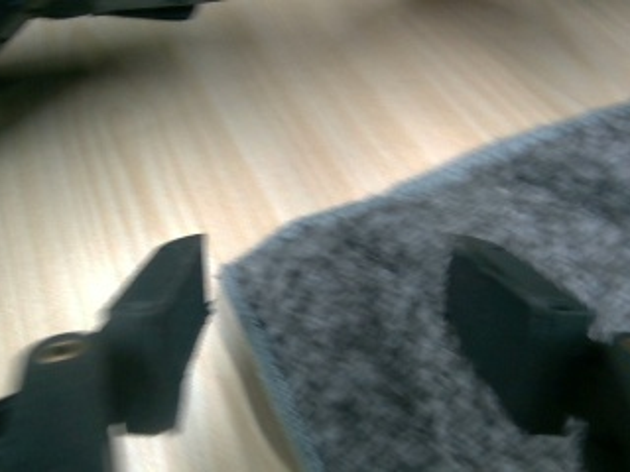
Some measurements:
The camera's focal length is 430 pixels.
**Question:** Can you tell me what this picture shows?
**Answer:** A dark two-fingered gripper is positioned over the corner of a fuzzy grey piece of fabric lying on a light wood-grain surface, with part of a dark object at the top left.

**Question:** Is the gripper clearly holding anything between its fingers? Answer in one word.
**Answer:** Unclear

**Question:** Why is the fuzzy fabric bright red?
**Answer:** The fuzzy fabric is actually a mottled grey, not bright red.

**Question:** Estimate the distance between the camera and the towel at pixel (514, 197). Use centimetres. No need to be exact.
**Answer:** Around 15 cm

